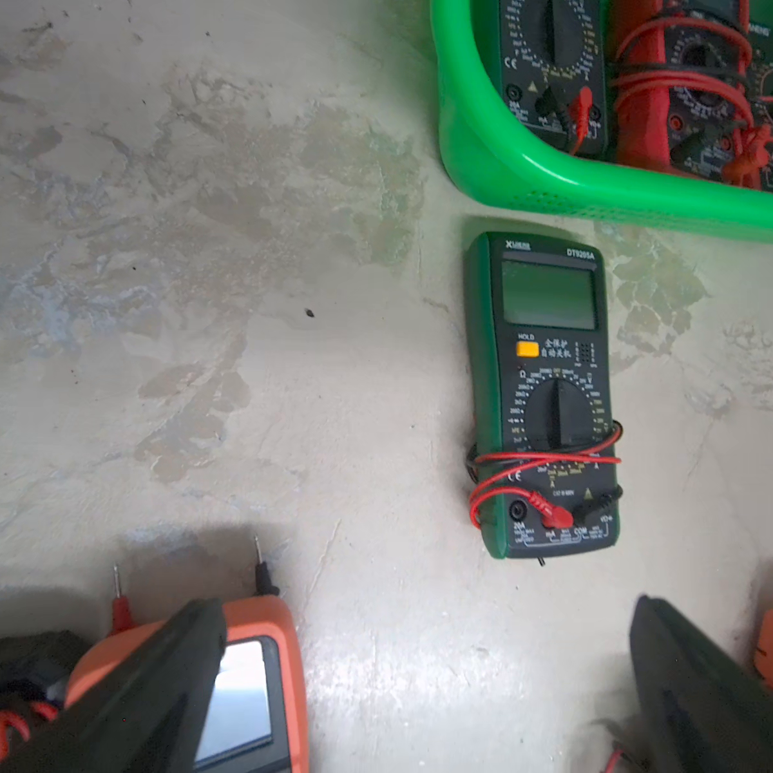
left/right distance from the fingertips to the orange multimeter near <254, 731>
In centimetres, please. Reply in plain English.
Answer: About 7.0 centimeters left.
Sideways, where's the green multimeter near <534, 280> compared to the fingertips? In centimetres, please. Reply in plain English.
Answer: Should be 5.7 centimeters right.
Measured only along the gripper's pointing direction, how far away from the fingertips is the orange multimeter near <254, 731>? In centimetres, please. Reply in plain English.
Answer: Approximately 3.0 centimeters.
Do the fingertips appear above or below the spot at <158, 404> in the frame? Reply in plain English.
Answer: The fingertips appear below the spot at <158, 404> in the frame.
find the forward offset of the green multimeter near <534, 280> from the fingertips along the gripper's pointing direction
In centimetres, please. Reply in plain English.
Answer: I'd say 17.9 centimeters.
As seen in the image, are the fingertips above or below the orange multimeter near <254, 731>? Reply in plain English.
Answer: In the image, the fingertips are above the orange multimeter near <254, 731>.
